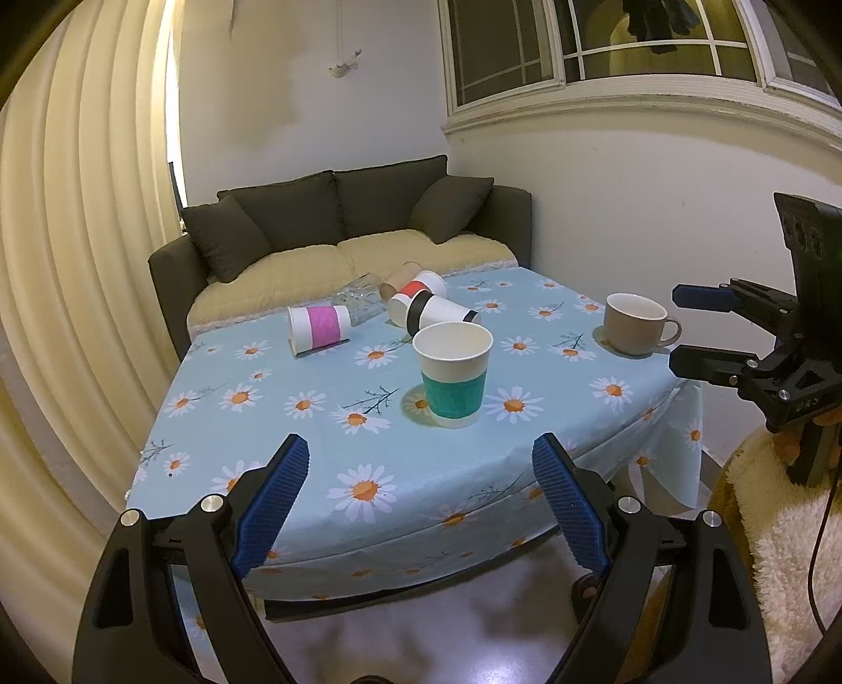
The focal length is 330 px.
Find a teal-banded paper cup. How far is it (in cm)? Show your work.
Position in the image: (454, 350)
Opposite edges: (447, 321), (473, 422)
Span in the image = √((473 - 447)² + (422 - 321)²) = 104 px
Real span ≈ 10.6 cm
Depth = focal length × real span / span in the image = 330 × 10.6 / 104 = 33.6 cm
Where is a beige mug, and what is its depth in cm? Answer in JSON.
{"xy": [635, 321], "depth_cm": 37.2}
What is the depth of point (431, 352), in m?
0.307
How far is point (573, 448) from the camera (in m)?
0.312
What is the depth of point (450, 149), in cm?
146.7
